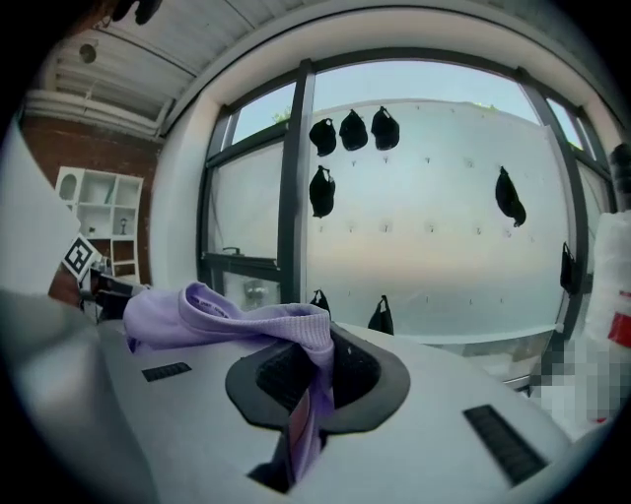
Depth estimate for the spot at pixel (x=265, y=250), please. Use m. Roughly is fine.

0.79 m.

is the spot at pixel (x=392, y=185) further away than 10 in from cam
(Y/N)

Y.

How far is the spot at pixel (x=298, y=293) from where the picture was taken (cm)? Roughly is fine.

71 cm.

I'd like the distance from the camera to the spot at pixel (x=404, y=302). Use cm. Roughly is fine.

59 cm.

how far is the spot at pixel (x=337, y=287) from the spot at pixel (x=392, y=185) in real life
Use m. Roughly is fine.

0.53 m.

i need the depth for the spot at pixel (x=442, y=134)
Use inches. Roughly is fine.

19 in.

